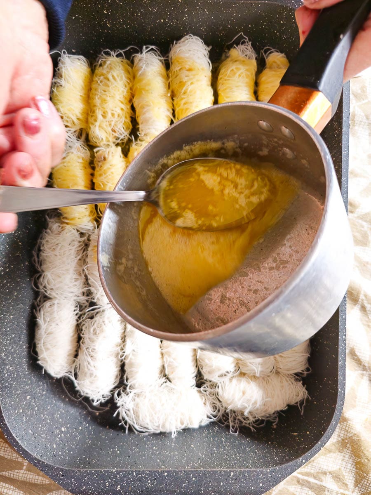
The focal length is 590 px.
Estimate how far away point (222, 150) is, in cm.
39.1
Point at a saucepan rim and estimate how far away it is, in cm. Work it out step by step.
Position in the image: (275, 293)
Endpoints: (158, 337), (312, 129)
Span in the image = √((312 − 158)² + (337 − 129)²) = 259 px
True span ≈ 13.2 cm
Depth = focal length × true span ÷ span in the image = 590 × 13.2 ÷ 259 = 30.1 cm
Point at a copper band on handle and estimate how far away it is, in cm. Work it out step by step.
Position in the image: (304, 104)
Endpoints: (276, 90), (330, 118)
Span in the image = √((330 − 276)² + (118 − 90)²) = 61 px
True span ≈ 3.7 cm
Depth = focal length × true span ÷ span in the image = 590 × 3.7 ÷ 61 = 35.8 cm
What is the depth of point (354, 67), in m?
0.408
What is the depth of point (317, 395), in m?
0.475
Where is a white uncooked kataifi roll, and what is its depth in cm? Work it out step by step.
Position in the image: (99, 354)
Endpoints: (93, 403), (108, 305)
Span in the image = √((108 − 93)² + (403 − 305)²) = 99 px
True span ≈ 8.2 cm
Depth = focal length × true span ÷ span in the image = 590 × 8.2 ÷ 99 = 48.9 cm
